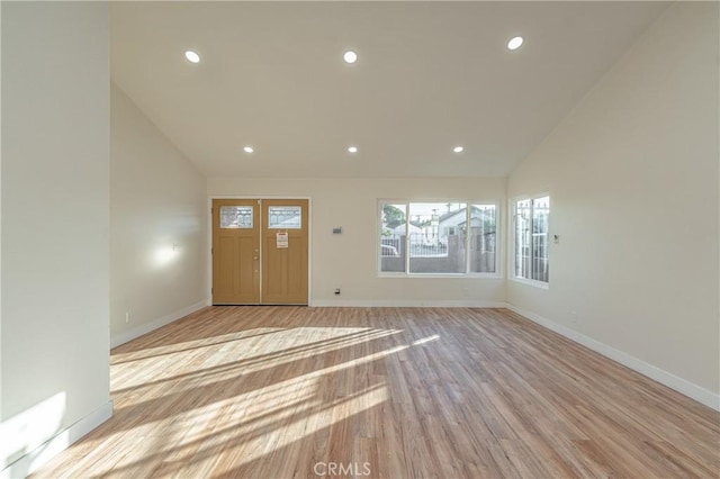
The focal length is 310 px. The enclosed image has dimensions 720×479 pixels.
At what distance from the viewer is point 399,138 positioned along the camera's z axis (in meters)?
4.70

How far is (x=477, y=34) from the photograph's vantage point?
121 inches

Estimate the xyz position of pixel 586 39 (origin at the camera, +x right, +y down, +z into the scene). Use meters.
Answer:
(2.29, -2.02, 3.09)

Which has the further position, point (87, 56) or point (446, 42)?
point (446, 42)

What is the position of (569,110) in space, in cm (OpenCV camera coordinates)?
(276, -169, 402)

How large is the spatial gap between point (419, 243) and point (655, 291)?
11.5 feet

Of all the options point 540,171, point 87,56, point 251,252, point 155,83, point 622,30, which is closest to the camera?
point 87,56

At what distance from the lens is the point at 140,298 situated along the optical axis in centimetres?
405

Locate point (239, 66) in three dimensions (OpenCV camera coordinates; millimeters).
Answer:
(-1360, -1942, 3439)

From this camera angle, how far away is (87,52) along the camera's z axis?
2002mm

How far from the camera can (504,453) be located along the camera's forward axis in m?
1.83

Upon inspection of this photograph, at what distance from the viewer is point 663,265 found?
282cm

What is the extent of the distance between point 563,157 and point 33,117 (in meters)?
5.29

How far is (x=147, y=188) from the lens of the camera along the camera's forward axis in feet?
13.8

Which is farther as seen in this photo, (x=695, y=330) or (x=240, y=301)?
(x=240, y=301)

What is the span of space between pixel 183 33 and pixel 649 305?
530cm

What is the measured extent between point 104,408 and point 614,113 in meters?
5.39

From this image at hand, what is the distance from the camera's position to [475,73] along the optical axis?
352cm

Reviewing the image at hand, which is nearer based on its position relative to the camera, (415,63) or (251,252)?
(415,63)

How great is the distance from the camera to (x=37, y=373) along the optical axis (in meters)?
1.73

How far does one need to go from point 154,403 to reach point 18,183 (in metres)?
1.77

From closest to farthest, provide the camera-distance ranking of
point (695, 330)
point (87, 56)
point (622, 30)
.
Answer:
1. point (87, 56)
2. point (695, 330)
3. point (622, 30)

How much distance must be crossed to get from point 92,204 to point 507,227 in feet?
19.3
